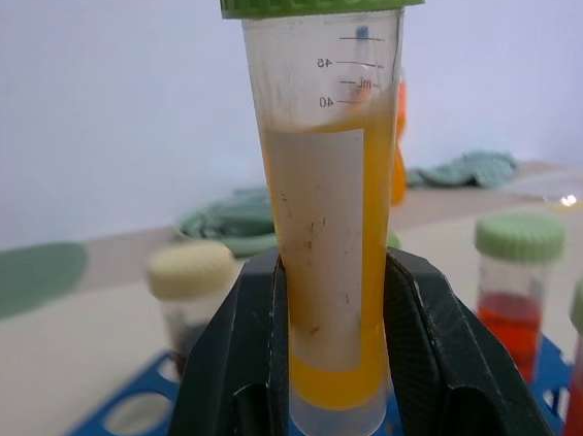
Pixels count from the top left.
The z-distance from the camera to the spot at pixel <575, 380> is 13.1 centimeters.
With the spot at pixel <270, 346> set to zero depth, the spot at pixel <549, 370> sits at 12.7 centimeters.
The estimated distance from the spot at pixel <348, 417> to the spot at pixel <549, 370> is 14.0 centimeters.
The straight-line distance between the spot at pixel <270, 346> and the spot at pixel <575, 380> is 12.3 centimeters.
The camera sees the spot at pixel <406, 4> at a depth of 6.7 centimeters.
